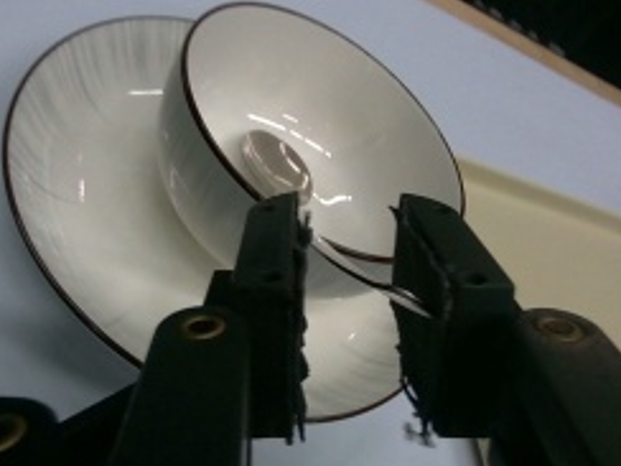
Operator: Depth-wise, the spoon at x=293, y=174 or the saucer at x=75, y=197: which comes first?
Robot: The saucer.
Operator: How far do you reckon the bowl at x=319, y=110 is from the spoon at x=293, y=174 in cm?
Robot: 3.2 cm.
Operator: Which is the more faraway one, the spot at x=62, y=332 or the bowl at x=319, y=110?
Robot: The bowl at x=319, y=110.
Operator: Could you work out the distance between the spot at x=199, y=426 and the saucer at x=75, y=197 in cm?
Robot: 15.8 cm.
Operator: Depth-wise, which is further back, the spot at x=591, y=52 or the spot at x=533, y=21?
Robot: The spot at x=533, y=21.
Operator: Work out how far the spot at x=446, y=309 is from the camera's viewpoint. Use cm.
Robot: 7.9 cm.
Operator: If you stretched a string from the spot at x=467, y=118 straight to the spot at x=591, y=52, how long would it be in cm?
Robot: 130.9 cm.
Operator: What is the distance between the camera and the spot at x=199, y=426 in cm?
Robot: 5.5 cm.
